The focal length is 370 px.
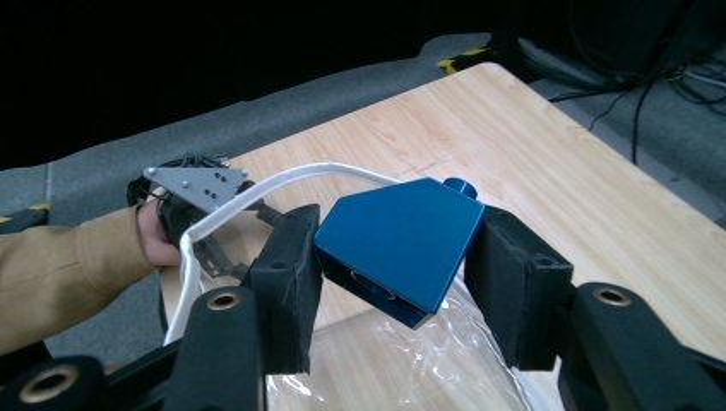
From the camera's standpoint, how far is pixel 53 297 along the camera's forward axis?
0.383m

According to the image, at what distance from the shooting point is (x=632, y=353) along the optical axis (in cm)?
5.3

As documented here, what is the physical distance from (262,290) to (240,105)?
1.656m

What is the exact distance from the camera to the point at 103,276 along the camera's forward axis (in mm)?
389

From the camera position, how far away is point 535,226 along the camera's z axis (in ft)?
1.437

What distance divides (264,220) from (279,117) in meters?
1.180

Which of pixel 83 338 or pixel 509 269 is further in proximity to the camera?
pixel 83 338

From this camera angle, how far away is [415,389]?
0.343 meters

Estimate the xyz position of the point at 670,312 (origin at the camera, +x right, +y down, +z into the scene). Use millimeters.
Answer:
(309, 106, 368)

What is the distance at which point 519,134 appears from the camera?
0.531 meters

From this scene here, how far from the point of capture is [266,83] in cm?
146.8

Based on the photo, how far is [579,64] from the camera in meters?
1.597

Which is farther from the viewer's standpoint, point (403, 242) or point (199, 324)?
point (403, 242)

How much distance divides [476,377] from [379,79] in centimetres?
146.9

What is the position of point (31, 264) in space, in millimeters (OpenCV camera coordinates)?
(-341, 60, 381)

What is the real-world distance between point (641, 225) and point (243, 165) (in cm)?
51.0

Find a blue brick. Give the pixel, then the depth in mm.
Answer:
(399, 245), 88 mm

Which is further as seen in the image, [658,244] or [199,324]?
[658,244]
